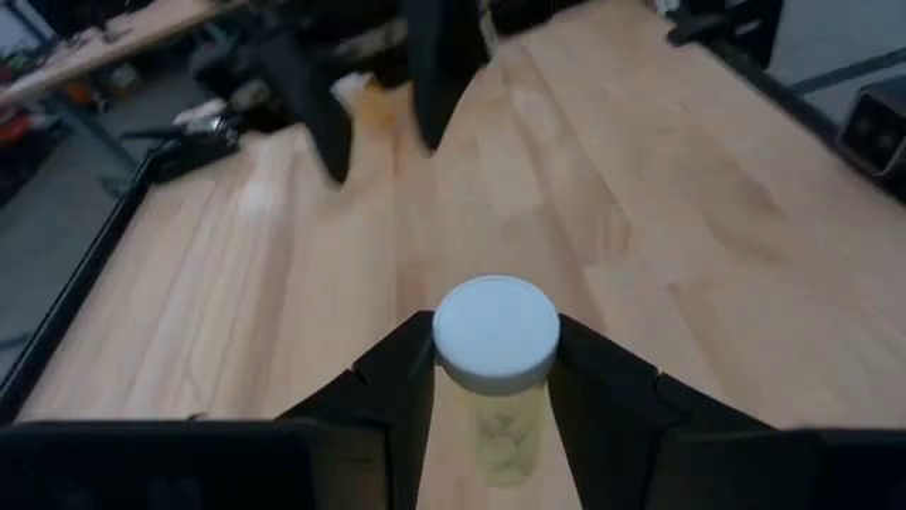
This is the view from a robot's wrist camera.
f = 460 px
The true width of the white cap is 2.5 centimeters.
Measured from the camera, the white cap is 9.6 centimeters away.
